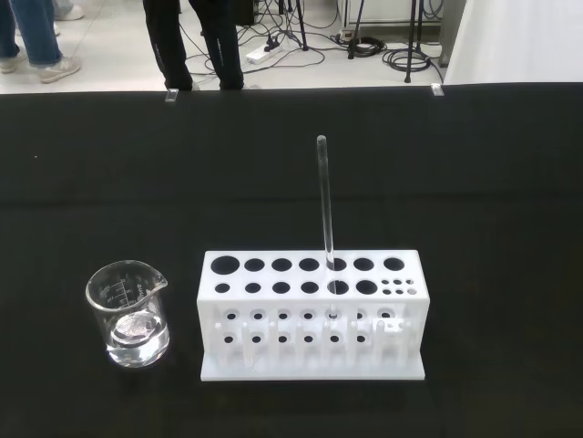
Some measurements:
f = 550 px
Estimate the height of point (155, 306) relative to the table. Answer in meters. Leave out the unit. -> 0.07
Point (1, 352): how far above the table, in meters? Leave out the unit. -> 0.00
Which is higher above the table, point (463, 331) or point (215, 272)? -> point (215, 272)
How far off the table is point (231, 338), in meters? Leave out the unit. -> 0.04
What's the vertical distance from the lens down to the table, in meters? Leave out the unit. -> 0.49
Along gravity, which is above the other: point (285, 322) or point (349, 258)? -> point (349, 258)
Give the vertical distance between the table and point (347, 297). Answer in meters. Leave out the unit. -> 0.09
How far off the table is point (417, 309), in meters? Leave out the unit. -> 0.07
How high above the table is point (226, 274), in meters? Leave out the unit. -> 0.08
